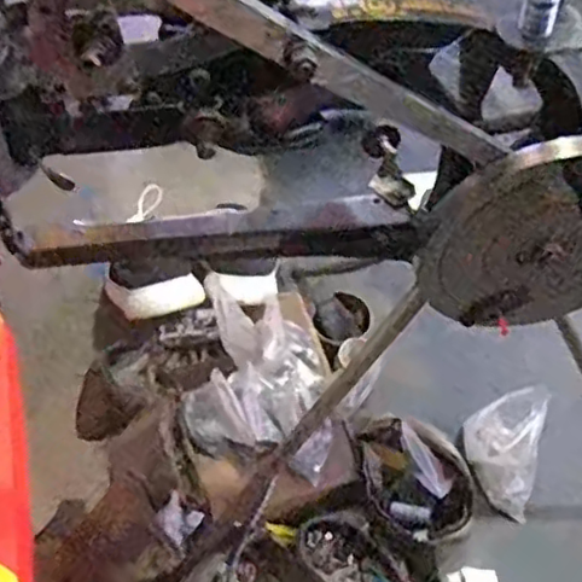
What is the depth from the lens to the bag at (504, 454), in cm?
87.7
